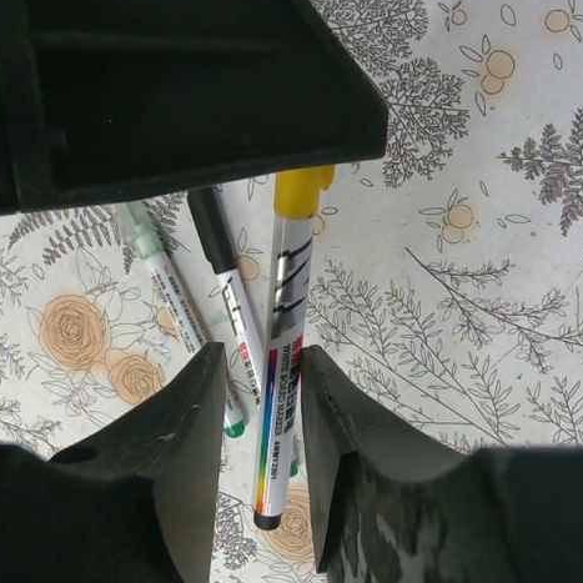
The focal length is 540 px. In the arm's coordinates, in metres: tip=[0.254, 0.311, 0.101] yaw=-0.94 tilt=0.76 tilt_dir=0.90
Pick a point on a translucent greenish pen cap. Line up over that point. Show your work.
Translucent greenish pen cap: pixel (141, 239)
Going straight down, the gripper lands at: (320, 298)
Error right in the image ≈ -0.080 m
Error up in the image ≈ 0.028 m
Image right, in the arm's axes = (cos(yaw), sin(yaw)) = (cos(-0.94), sin(-0.94)) = (0.590, -0.808)
Image up, in the arm's axes = (-sin(yaw), cos(yaw)) = (0.808, 0.590)
Move = error right × image right + error up × image up = -0.080 × (0.590, -0.808) + 0.028 × (0.808, 0.590) = (-0.025, 0.081) m
Goal = tip + move = (0.254, 0.311) + (-0.025, 0.081) = (0.229, 0.392) m
Length of the move = √((-0.025)² + 0.081²) = 0.085 m
Already lined up (within 0.02 m)? 0.085 ≥ 0.02, so no
